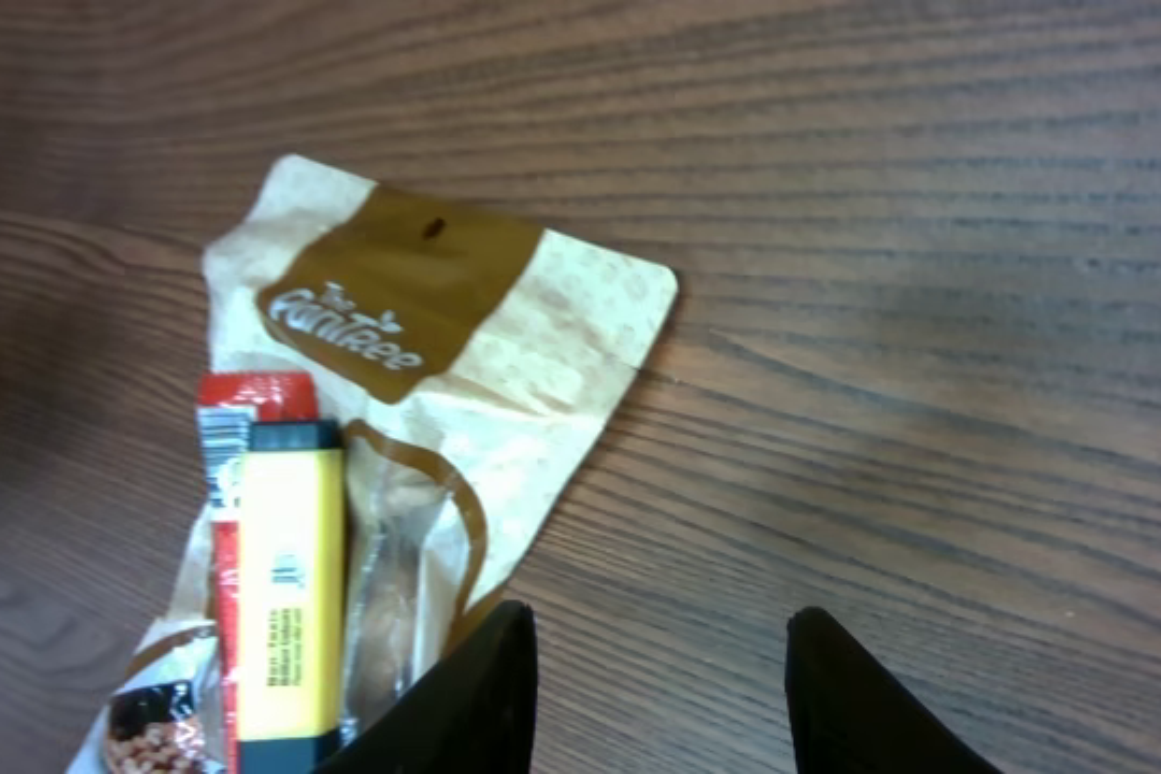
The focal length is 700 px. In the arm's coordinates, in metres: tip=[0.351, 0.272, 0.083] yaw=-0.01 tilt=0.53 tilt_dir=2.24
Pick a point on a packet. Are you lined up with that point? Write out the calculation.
Packet: at (467, 325)
Going straight down, the gripper lands at: (790, 511)
Error right in the image ≈ -0.083 m
Error up in the image ≈ 0.047 m
Image right, in the arm's axes = (cos(yaw), sin(yaw)) = (cos(-0.01), sin(-0.01)) = (1.000, -0.010)
Image up, in the arm's axes = (-sin(yaw), cos(yaw)) = (0.010, 1.000)
Move = error right × image right + error up × image up = -0.083 × (1.000, -0.010) + 0.047 × (0.010, 1.000) = (-0.083, 0.048) m
Goal = tip + move = (0.351, 0.272) + (-0.083, 0.048) = (0.268, 0.320) m
Length of the move = √((-0.083)² + 0.048²) = 0.096 m
Lined up (within 0.02 m)? 0.096 ≥ 0.02, so no
